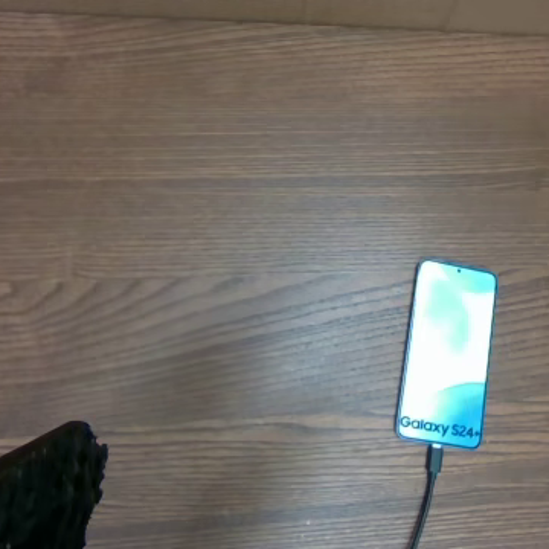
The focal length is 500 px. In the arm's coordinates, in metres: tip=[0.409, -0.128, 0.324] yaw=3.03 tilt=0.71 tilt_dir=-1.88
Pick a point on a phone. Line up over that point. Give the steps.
Phone: pixel (453, 304)
Going straight down, the gripper lands at: (272, 405)
Error right in the picture ~ 0.156 m
Error up in the picture ~ 0.090 m
Picture right, in the arm's axes = (cos(yaw), sin(yaw)) = (cos(3.03), sin(3.03)) = (-0.994, 0.111)
Picture up, in the arm's axes = (-sin(yaw), cos(yaw)) = (-0.111, -0.994)
Move = error right * picture right + error up * picture up = 0.156 * (-0.994, 0.111) + 0.090 * (-0.111, -0.994) = (-0.165, -0.072) m
Target = tip + move = (0.409, -0.128) + (-0.165, -0.072) = (0.244, -0.200) m
Length of the move = sqrt((-0.165)**2 + (-0.072)**2) = 0.180 m
Lined up before the move (within 0.02 m)? 0.180 >= 0.02, so no
